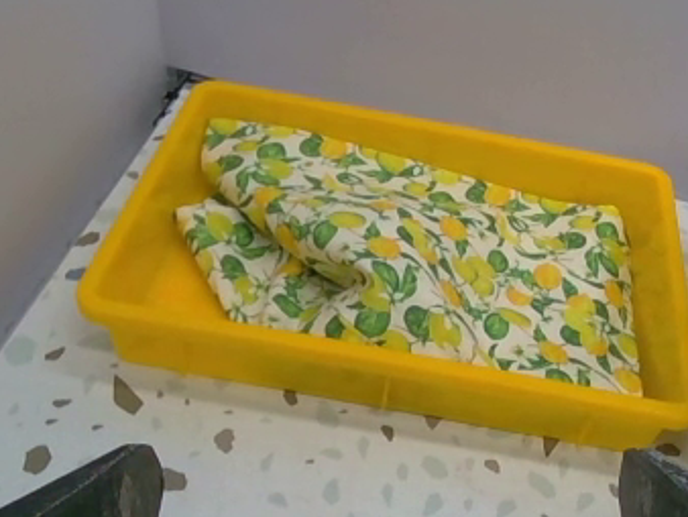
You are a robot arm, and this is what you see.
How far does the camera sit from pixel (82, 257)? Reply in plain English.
0.577 m from the camera.
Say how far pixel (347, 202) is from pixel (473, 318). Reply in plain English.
I'd say 0.120 m.
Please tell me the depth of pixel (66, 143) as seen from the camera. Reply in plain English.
Roughly 0.622 m from the viewpoint.
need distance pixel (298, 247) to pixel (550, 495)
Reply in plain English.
approx 0.227 m
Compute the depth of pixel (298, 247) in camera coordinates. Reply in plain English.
Maybe 0.534 m.
